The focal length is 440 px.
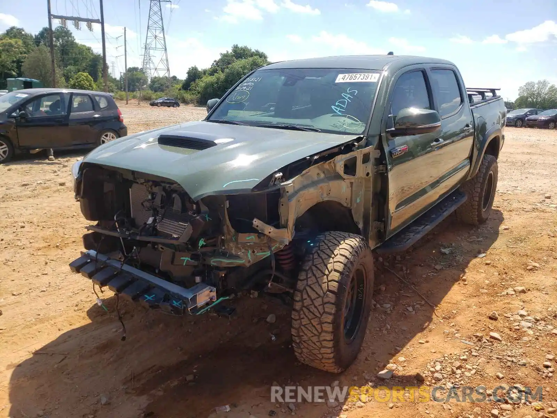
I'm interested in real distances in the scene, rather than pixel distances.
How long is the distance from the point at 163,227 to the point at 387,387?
5.82 feet

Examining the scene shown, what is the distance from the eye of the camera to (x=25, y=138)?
9492 millimetres

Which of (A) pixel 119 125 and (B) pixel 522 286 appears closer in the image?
(B) pixel 522 286

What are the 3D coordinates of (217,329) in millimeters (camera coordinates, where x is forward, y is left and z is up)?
(3533, 492, -969)

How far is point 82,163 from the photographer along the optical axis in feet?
9.61

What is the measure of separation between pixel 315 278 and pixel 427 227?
6.44 feet

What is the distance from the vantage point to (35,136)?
961 centimetres

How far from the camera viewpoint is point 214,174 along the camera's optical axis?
240cm

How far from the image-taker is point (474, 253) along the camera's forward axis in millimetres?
4973

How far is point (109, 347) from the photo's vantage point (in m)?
3.27

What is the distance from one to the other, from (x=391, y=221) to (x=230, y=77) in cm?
4281

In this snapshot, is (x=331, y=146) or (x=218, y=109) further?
(x=218, y=109)

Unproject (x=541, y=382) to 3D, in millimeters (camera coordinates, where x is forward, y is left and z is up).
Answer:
(2869, -1723, -1135)

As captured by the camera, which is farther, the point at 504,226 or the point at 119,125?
the point at 119,125

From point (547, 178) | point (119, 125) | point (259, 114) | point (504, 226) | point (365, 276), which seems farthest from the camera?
point (119, 125)

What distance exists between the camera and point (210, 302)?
8.30 ft

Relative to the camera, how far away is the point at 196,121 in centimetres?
399

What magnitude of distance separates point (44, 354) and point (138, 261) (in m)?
1.07

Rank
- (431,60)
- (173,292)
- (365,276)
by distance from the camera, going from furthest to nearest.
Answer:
(431,60) → (365,276) → (173,292)

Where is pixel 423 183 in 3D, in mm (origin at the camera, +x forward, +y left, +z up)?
(4004, -1327, 234)

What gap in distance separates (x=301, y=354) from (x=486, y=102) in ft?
14.8

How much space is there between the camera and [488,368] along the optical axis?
3.01 meters

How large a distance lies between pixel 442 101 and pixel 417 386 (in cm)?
289
